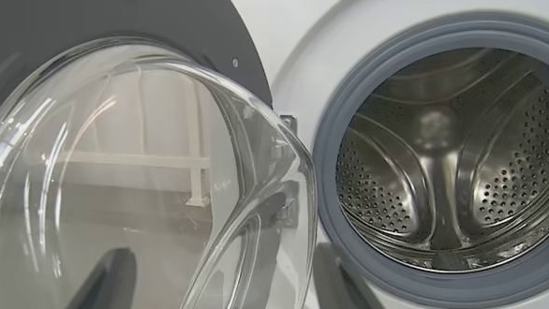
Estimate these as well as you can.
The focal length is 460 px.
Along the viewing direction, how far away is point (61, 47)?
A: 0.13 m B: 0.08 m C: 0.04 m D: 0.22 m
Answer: D
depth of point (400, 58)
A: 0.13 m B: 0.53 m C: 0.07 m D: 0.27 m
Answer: B
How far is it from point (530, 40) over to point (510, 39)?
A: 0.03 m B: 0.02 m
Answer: B
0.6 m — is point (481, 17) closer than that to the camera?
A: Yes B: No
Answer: A
